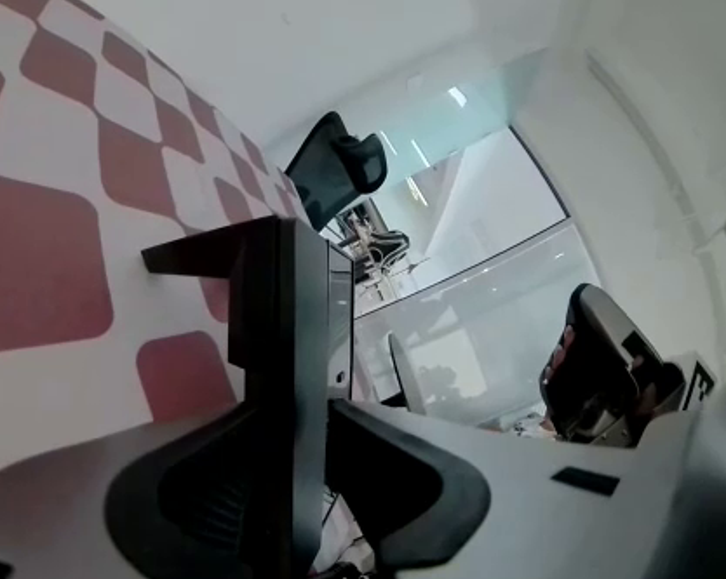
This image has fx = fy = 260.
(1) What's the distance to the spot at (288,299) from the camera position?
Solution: Depth: 100 millimetres.
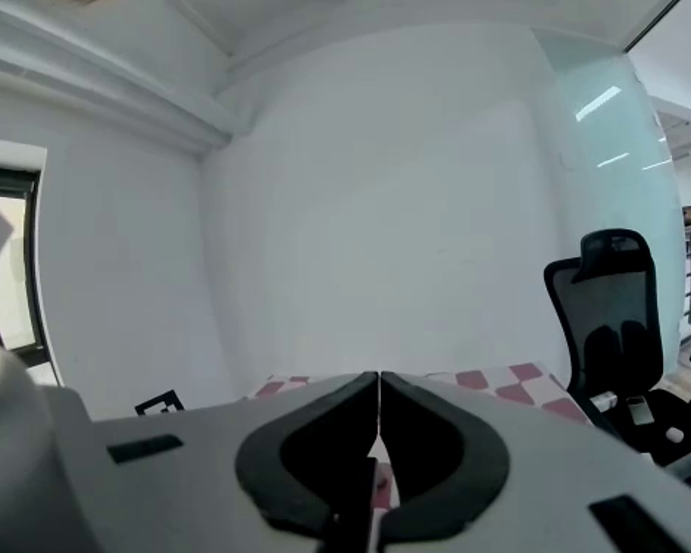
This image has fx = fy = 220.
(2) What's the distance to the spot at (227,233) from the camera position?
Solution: Depth: 1395 millimetres.
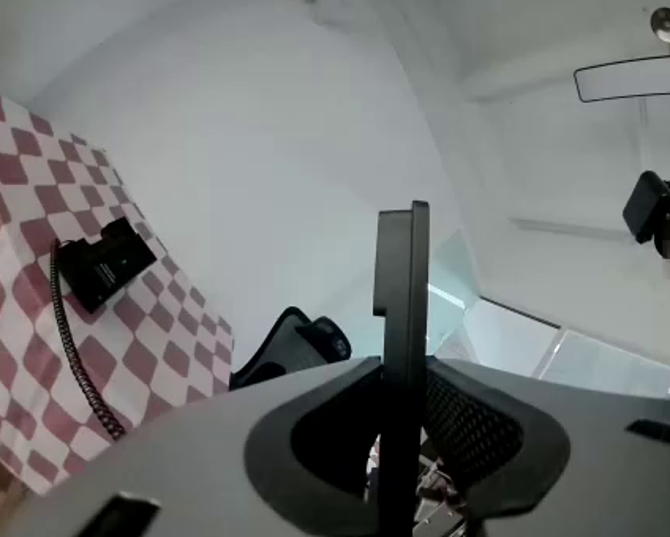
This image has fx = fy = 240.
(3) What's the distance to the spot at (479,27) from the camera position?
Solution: Depth: 1154 millimetres.
